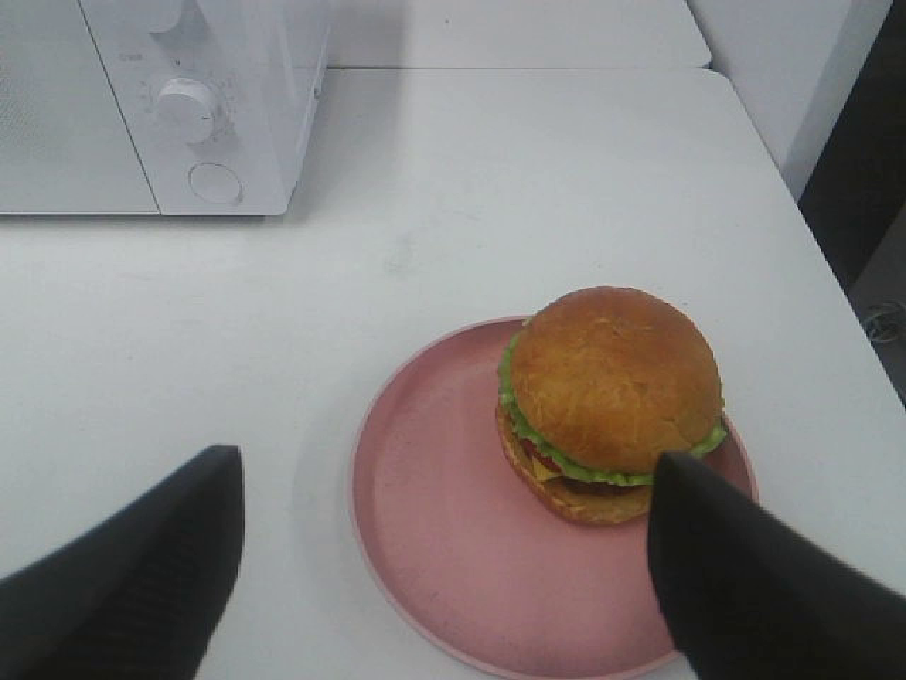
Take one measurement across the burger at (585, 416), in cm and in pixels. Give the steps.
Real size ≈ 12.0 cm
Opposite edges: (519, 477), (690, 322)
Apparent size = √((690 - 519)² + (477 - 322)²) = 231 px
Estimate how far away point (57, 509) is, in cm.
38.7
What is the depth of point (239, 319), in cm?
47.9
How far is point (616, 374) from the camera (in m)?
0.325
